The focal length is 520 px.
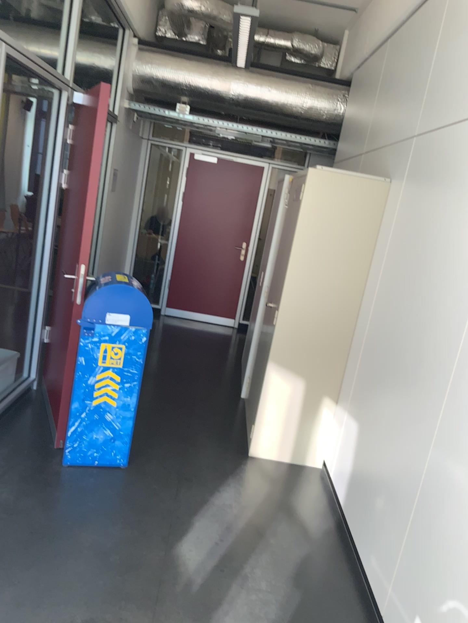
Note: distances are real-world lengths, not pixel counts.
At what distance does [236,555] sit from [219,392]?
6.90 ft

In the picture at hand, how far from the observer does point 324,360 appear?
3377mm

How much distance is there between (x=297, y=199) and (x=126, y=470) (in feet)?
7.50

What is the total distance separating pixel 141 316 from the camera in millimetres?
2881

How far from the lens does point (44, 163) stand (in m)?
3.50

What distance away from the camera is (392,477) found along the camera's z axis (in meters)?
2.29

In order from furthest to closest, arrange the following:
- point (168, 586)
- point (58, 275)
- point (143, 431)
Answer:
point (143, 431) > point (58, 275) > point (168, 586)

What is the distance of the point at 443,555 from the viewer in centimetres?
176

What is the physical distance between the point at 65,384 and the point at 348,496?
173 centimetres

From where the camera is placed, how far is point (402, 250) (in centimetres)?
270

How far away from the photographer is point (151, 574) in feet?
7.41

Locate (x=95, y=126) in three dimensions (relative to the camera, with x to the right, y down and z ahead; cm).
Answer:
(-77, -101, 287)

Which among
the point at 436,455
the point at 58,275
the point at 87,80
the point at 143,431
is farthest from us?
the point at 143,431

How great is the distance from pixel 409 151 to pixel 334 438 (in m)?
1.77

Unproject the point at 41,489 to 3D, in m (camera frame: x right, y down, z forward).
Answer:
(-1.00, 0.93, 2.70)

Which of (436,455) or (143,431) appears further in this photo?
(143,431)

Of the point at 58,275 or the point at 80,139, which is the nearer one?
the point at 80,139

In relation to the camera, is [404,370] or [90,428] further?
[90,428]

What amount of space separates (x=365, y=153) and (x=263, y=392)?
6.43 feet

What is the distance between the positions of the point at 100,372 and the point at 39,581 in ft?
3.54

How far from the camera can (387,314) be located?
2764 millimetres

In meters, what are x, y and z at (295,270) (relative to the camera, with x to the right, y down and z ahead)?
(0.37, -0.25, 3.25)

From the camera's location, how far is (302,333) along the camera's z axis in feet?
10.9
